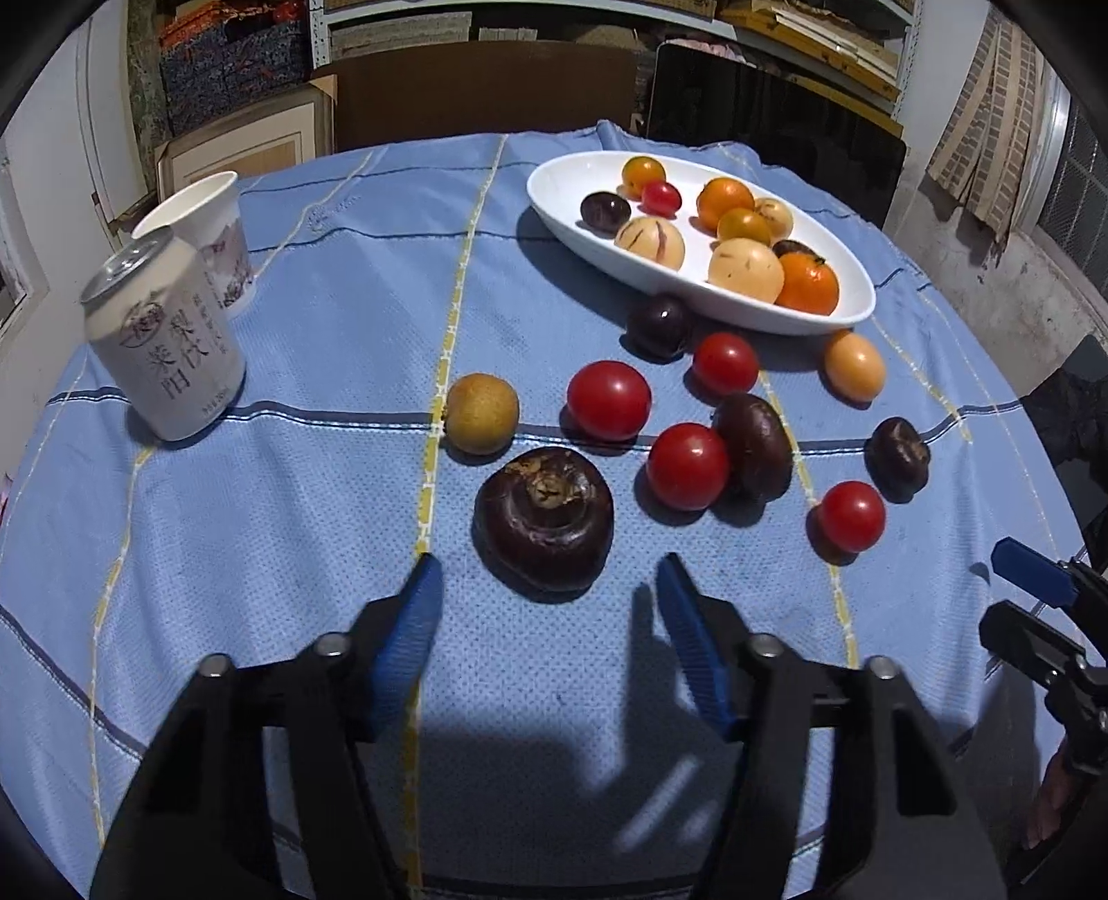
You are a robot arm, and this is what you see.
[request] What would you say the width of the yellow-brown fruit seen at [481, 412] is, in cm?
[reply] 2.6 cm
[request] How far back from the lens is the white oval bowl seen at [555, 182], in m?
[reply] 0.265 m
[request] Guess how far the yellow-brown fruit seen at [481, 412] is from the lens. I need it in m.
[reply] 0.144 m
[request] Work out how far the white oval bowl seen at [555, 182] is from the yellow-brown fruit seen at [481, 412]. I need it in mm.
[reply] 223 mm
